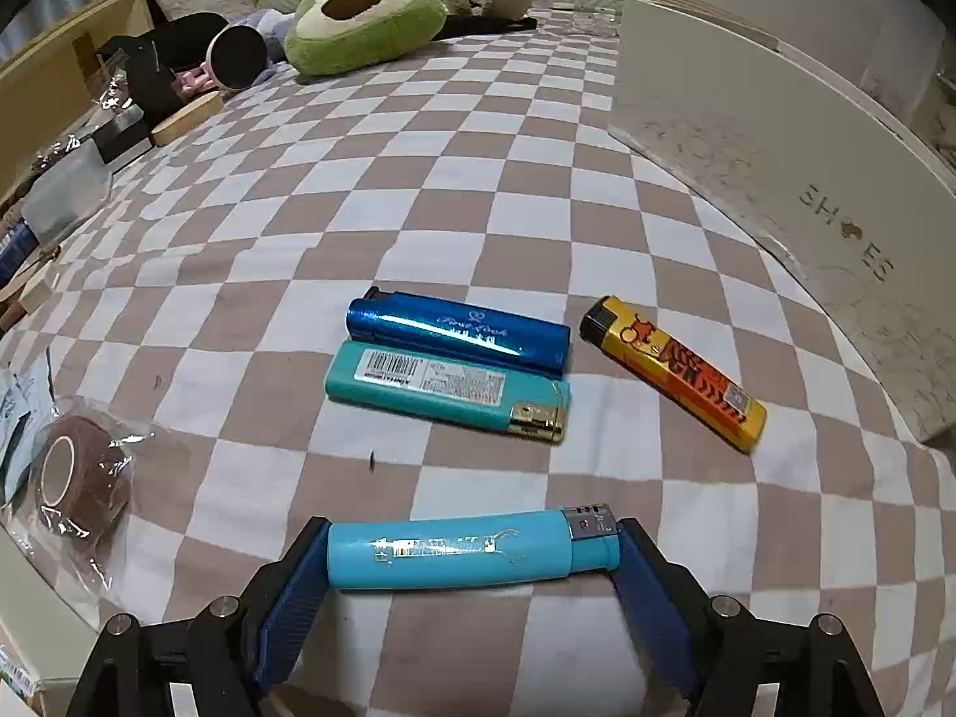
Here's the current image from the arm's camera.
From the camera, which is not to the left of the other, the dark blue lighter at pixel column 407, row 320 or the yellow lighter at pixel column 611, row 326?
(A) the dark blue lighter
(B) the yellow lighter
B
Cutting the photo along a vertical line between the dark blue lighter at pixel column 407, row 320 and the yellow lighter at pixel column 611, row 326, which half, left or right, would the yellow lighter at pixel column 611, row 326 end up in?
(A) left
(B) right
B
Discarding the one that sits higher in the picture, which of the dark blue lighter at pixel column 407, row 320 or the light blue lighter at pixel column 542, row 544 is kept?
(A) the dark blue lighter
(B) the light blue lighter
B
